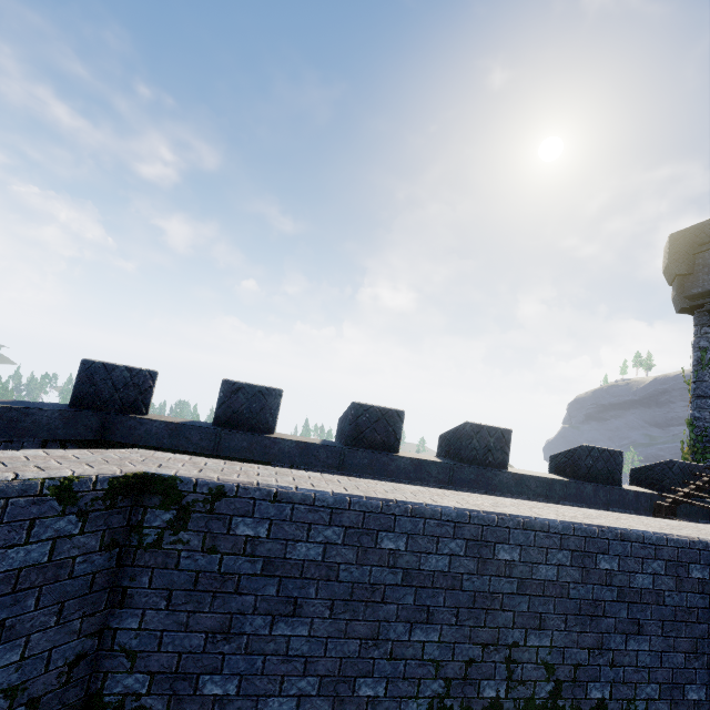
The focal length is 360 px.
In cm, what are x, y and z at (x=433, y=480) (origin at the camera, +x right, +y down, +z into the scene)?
(184, 296, 836)

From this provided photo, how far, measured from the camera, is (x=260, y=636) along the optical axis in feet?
12.0

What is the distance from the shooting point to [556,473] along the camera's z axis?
10391 mm

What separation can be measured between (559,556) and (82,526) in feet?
17.3

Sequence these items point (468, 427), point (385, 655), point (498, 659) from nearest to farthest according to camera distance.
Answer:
point (385, 655) < point (498, 659) < point (468, 427)

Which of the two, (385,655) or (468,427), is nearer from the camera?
(385,655)

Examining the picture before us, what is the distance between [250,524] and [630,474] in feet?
41.3

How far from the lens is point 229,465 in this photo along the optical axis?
14.4ft

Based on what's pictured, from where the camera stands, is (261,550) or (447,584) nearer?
(261,550)

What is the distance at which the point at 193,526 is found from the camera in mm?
3617

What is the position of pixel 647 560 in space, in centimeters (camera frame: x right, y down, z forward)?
(389, 274, 473)

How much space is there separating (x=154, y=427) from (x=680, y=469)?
45.8 feet

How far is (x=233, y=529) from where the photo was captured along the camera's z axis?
369 cm

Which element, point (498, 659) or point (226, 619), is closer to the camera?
point (226, 619)

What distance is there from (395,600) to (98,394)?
666cm

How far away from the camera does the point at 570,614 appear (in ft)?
14.5

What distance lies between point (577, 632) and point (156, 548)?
5.05 m

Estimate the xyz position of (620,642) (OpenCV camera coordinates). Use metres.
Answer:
(3.38, 3.67, 4.52)

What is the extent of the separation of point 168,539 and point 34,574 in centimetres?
99

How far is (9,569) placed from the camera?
278cm

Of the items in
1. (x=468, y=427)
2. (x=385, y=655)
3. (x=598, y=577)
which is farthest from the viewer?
(x=468, y=427)

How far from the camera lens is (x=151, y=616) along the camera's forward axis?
3461 mm

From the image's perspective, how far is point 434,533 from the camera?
163 inches
